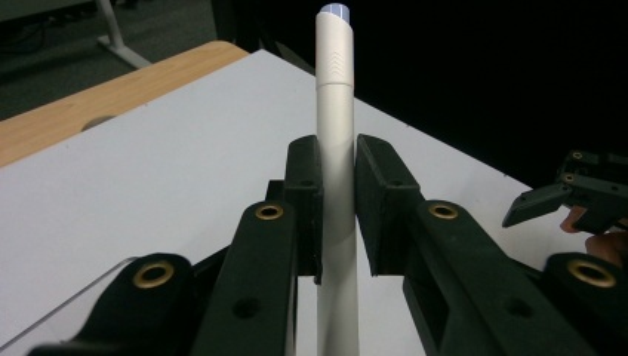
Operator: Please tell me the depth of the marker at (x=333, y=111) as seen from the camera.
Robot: I'd estimate 0.103 m.
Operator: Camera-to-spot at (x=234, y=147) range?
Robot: Approximately 0.359 m.
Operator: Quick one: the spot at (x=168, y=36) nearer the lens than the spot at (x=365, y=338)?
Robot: no
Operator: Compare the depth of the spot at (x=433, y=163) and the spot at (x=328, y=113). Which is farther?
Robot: The spot at (x=433, y=163) is further.
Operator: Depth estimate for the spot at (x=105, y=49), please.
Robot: Around 1.594 m.
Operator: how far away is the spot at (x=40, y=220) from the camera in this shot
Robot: Depth: 0.275 m.
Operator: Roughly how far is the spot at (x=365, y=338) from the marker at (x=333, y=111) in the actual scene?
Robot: Somewhere around 0.199 m.
